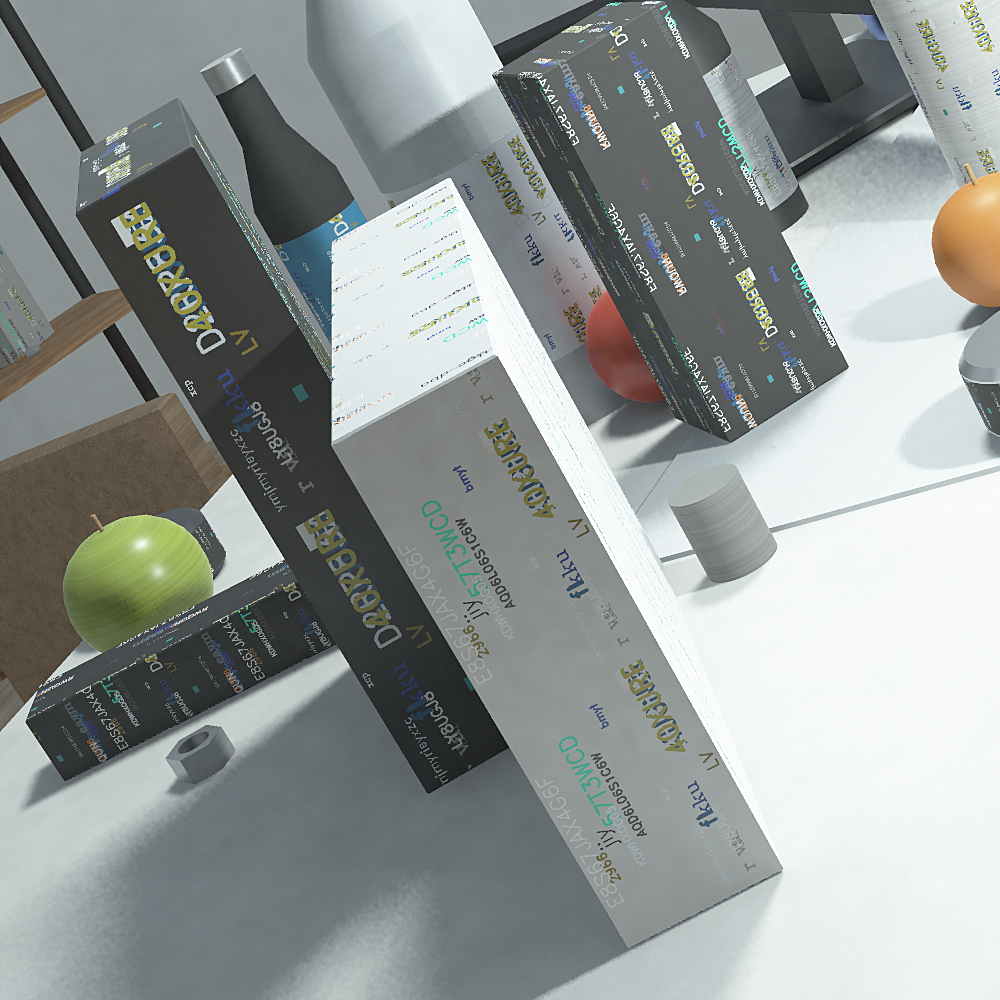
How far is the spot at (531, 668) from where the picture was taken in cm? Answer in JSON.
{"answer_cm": 72.2}
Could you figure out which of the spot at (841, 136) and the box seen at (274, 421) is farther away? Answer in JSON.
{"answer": "spot at (841, 136)"}
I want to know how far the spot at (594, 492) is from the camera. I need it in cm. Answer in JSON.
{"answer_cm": 80.7}
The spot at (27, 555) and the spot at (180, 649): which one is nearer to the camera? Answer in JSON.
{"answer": "spot at (180, 649)"}
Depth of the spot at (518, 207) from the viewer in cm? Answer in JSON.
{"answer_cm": 121.1}
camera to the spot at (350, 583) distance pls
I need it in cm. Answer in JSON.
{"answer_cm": 90.8}
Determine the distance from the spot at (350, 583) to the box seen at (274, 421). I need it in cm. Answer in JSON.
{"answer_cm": 7.1}
